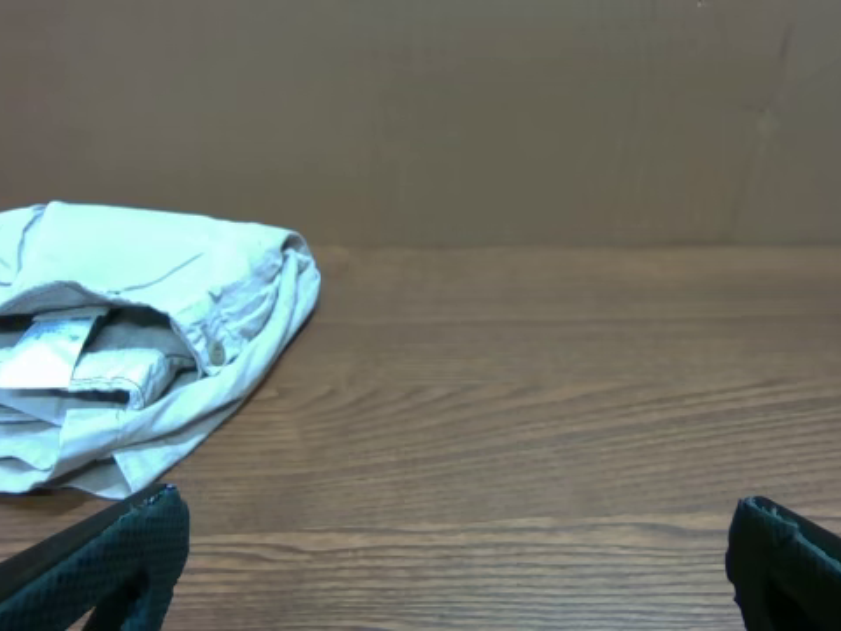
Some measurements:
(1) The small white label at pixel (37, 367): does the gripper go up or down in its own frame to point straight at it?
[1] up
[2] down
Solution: 2
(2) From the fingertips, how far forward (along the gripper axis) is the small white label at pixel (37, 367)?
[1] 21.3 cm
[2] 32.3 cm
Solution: 1
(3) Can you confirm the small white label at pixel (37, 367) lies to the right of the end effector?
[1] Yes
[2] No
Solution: 2
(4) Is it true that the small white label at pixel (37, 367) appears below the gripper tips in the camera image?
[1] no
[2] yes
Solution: 1
